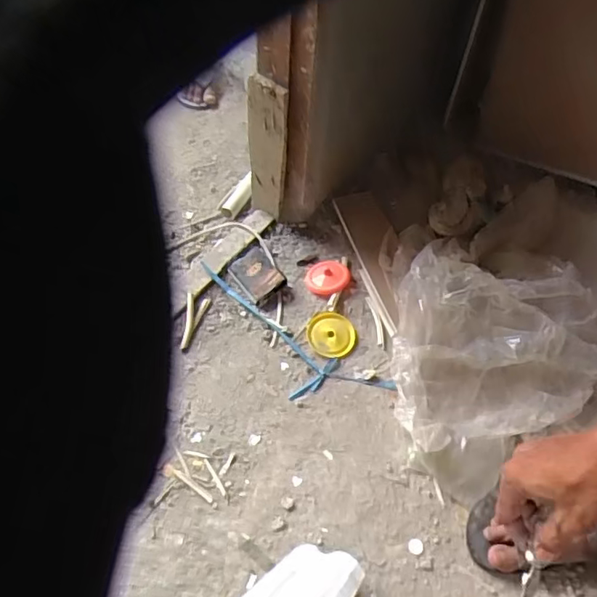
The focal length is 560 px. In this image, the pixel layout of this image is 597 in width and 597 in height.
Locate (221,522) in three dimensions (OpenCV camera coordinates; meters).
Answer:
(-0.108, 0.312, 0.781)

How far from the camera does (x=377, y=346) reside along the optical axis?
945 mm

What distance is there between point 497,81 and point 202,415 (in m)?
0.90

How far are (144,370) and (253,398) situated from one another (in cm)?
17.7

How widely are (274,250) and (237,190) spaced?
0.16 meters

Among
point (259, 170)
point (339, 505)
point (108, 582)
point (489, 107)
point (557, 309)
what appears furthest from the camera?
point (489, 107)

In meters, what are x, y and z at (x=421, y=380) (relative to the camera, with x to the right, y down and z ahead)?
(0.186, 0.124, 0.848)

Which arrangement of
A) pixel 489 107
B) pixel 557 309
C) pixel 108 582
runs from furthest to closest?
1. pixel 489 107
2. pixel 557 309
3. pixel 108 582

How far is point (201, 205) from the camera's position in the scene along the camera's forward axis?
1.17 metres

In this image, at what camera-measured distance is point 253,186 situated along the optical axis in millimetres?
1065

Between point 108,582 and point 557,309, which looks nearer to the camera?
point 108,582

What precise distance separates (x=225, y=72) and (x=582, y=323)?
103.8 cm

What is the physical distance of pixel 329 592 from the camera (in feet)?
1.87

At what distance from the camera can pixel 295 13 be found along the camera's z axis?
0.74m

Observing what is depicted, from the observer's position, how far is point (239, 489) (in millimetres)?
807

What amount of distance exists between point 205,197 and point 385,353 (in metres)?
0.52

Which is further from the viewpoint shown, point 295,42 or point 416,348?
point 416,348

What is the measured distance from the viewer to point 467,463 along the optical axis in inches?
32.40

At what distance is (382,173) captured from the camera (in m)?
1.11

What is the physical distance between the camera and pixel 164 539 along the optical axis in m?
0.77

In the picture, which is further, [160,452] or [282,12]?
[160,452]

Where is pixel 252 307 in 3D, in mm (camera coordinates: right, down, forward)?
(-80, 16, 977)

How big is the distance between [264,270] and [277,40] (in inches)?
14.72
